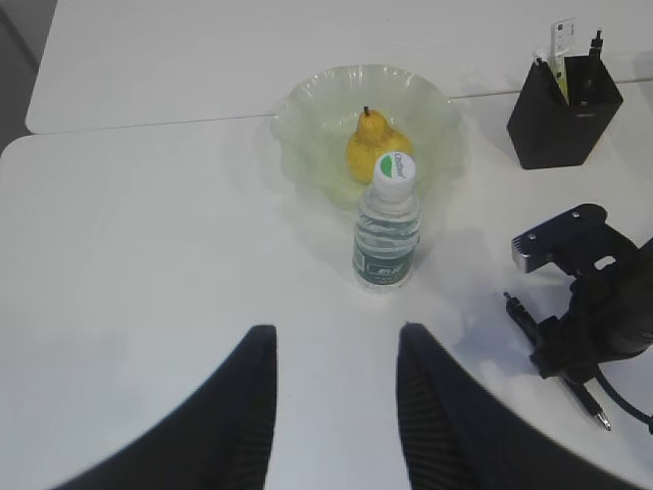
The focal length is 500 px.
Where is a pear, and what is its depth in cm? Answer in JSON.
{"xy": [369, 143], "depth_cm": 53.8}
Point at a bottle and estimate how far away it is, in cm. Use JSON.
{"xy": [387, 230], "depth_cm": 41.5}
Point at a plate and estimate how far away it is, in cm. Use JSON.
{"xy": [306, 112], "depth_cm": 60.8}
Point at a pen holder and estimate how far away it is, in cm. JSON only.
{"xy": [561, 123], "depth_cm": 53.0}
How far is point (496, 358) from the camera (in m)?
0.477
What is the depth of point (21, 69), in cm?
121.5
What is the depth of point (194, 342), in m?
0.492
